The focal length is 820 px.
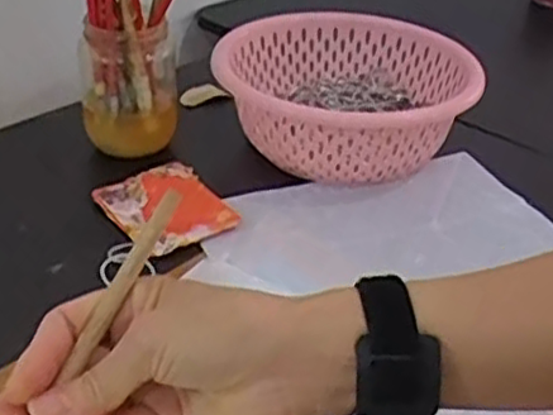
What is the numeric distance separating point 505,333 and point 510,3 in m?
0.919

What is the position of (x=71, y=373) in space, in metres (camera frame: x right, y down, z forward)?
(-0.090, 0.073, 0.365)

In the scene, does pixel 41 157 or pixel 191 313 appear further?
pixel 41 157

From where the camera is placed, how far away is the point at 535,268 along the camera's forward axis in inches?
14.15

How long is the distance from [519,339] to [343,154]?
343mm

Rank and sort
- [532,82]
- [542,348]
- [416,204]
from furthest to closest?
[532,82] > [416,204] > [542,348]

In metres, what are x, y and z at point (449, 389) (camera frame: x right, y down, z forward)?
(0.075, 0.079, 0.351)

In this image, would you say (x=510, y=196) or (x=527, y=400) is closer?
(x=527, y=400)

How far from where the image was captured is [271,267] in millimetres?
584

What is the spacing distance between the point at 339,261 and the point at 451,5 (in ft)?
2.501

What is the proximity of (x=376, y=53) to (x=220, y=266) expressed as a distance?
0.323m

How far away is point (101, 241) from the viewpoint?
610 millimetres

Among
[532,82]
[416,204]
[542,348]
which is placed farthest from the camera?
[532,82]

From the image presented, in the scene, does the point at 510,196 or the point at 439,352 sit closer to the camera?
the point at 439,352

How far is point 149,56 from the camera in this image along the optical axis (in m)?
0.693

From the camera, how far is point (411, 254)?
62.0cm

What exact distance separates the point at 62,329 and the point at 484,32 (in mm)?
1020

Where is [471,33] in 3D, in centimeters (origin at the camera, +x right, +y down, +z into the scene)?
(30.4, -27.2, 126.3)

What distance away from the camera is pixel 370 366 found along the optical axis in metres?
0.342

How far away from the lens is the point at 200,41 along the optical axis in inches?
43.38

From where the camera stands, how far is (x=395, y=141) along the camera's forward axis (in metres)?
0.650

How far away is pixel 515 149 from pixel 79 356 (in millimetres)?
534

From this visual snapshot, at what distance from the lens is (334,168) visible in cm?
67.2
